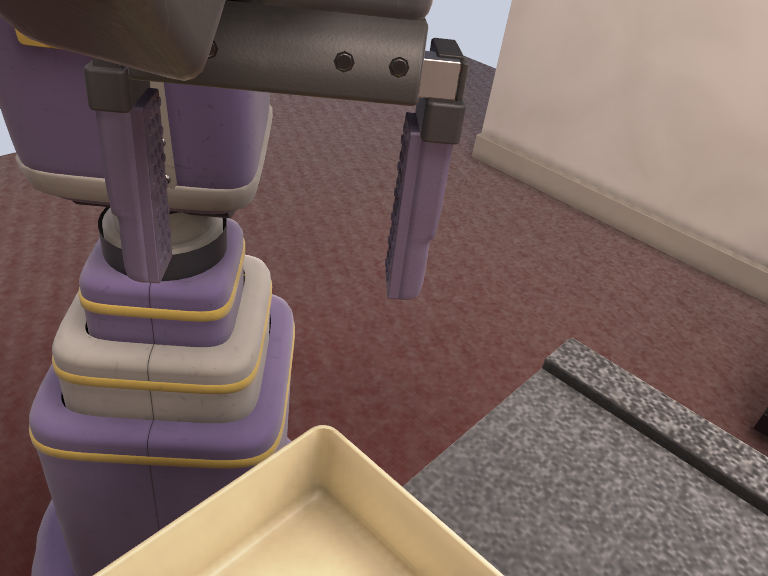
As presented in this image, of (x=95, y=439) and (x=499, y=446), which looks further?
(x=95, y=439)

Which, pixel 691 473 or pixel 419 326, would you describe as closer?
pixel 691 473

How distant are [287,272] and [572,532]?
4.666 ft

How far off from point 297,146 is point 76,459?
1816 millimetres

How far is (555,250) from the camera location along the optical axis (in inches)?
79.12

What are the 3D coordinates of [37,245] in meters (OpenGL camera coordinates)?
(-0.902, 0.111, -1.708)

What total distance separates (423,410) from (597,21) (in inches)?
52.33

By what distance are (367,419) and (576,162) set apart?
1.276 meters

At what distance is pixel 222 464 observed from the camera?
67.5 centimetres

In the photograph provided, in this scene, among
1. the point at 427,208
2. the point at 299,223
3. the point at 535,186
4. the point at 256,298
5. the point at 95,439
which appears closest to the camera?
the point at 427,208

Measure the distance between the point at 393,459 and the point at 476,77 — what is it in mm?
2345

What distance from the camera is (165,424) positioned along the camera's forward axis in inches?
26.40

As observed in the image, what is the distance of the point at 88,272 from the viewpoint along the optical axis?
0.617 meters

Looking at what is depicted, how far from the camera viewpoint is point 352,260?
183.3 centimetres

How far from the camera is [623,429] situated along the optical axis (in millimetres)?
462

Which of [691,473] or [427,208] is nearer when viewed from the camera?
[427,208]

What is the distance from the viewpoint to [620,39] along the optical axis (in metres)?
1.954

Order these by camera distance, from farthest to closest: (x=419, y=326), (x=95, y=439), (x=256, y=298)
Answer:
(x=419, y=326) > (x=256, y=298) > (x=95, y=439)

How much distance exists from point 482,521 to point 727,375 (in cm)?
149.1

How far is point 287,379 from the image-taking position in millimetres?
757

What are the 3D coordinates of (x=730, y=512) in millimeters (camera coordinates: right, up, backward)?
(220, -143, -417)

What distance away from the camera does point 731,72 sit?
1.784 m

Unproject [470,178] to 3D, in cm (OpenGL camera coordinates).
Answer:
(30.6, 38.7, -231.9)
